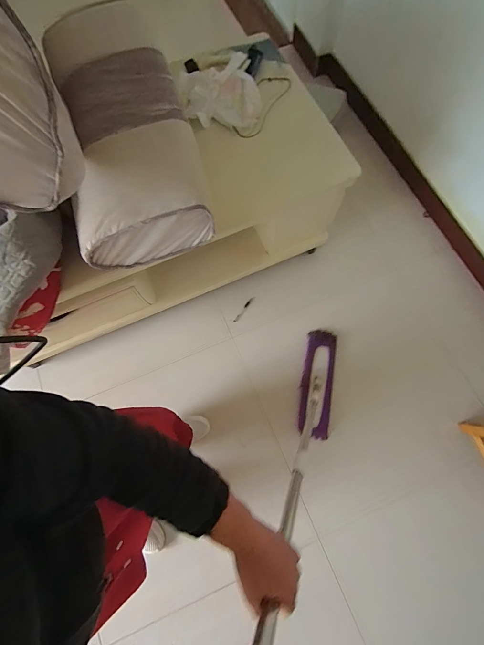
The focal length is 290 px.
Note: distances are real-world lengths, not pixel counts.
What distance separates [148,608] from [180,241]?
1.244 metres

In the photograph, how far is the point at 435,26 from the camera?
159.1 centimetres

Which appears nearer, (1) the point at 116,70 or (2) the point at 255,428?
(1) the point at 116,70

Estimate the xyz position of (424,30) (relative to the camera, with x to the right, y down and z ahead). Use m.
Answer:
(1.004, -1.609, 1.617)

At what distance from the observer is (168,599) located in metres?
1.031

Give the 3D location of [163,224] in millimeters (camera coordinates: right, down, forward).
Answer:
(-185, -230, 688)

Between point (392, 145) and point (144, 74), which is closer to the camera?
point (144, 74)

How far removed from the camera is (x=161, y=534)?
3.408 ft

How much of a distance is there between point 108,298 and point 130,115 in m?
0.529

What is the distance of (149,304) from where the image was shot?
3.739ft

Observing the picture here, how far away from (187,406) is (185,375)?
0.431 ft

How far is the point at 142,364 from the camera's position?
1.209m

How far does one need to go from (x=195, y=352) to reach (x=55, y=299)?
1.885 feet

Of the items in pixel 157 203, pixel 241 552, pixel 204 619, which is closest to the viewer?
pixel 241 552

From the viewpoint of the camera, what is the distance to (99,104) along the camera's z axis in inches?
28.85

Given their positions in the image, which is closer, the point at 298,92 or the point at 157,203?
the point at 157,203

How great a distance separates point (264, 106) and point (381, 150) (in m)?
0.886

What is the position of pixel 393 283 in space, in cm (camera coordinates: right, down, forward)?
(76.8, -19.7, 148.6)

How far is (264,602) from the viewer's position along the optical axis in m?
0.351

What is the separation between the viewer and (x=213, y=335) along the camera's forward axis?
4.153 feet

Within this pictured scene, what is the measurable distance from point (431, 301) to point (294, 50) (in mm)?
1704

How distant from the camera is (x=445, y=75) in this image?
173.0cm

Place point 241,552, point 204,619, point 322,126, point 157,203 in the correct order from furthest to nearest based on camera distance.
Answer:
point 204,619, point 322,126, point 157,203, point 241,552
